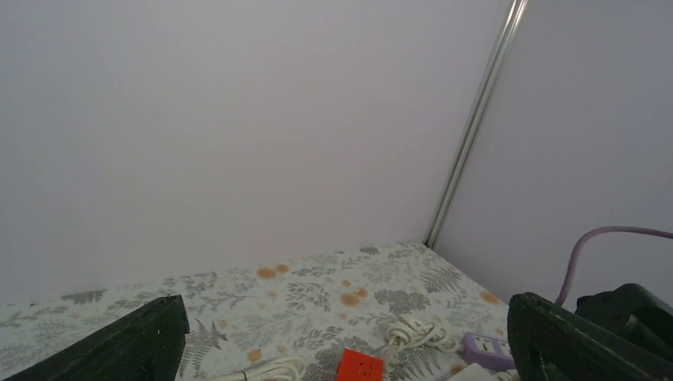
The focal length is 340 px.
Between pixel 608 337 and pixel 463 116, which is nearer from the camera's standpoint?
pixel 608 337

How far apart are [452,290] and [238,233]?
1.694 ft

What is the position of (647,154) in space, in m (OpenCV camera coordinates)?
(0.590, -0.067, 0.648)

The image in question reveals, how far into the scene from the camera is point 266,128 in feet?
1.996

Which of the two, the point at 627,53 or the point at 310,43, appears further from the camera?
the point at 627,53

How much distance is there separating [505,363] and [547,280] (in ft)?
0.941

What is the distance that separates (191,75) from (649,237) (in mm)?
862

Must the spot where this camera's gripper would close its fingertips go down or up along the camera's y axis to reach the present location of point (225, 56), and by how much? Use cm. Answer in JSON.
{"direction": "up", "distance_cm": 23.6}

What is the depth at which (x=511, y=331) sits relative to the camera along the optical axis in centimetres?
9.3

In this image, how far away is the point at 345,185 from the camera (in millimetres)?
776

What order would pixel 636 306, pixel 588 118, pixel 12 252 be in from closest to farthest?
pixel 636 306 < pixel 12 252 < pixel 588 118

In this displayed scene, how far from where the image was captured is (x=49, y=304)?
0.519 metres

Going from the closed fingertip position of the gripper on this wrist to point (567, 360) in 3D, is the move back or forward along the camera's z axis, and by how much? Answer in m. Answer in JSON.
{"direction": "back", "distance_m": 0.024}

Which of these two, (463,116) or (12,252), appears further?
(463,116)

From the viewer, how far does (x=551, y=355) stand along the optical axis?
0.076 m

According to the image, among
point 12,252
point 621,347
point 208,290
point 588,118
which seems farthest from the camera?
point 588,118

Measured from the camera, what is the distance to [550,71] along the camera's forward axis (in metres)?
0.776

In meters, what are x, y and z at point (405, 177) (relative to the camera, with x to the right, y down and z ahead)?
(0.172, -0.031, 0.881)

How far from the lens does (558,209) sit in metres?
0.772

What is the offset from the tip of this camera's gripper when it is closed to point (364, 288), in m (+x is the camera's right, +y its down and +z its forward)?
(0.056, 0.180, 0.649)

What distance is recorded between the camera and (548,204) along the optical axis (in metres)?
0.788

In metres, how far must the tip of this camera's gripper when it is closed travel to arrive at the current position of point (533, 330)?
0.047

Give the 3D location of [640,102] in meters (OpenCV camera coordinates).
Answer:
(0.582, -0.167, 0.654)

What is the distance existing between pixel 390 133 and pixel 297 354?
494mm

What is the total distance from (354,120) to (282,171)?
183 mm

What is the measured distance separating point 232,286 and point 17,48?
0.466 meters

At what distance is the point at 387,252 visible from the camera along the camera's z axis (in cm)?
91.7
